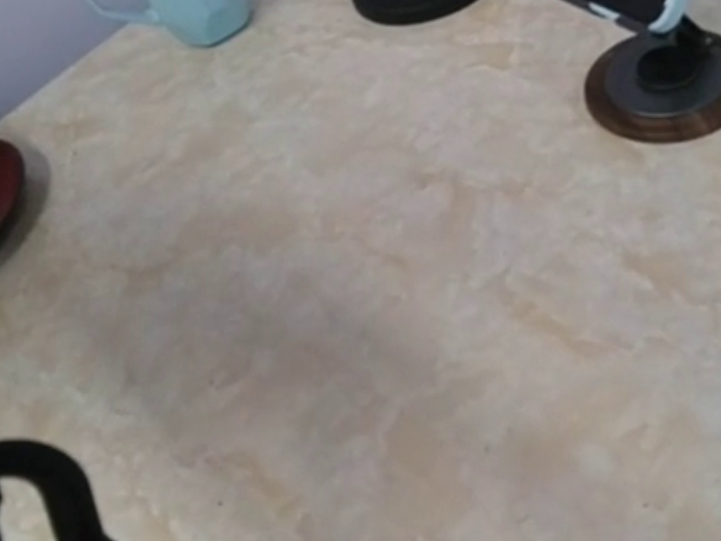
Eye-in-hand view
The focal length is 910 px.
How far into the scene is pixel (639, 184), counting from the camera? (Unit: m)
0.442 m
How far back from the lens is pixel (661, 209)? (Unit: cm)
42.7 cm
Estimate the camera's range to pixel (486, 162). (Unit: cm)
48.9 cm
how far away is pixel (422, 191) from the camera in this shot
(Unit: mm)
492 mm
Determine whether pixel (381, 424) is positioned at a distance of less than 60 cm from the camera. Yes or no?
yes
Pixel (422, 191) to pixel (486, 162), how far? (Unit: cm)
3.8 cm
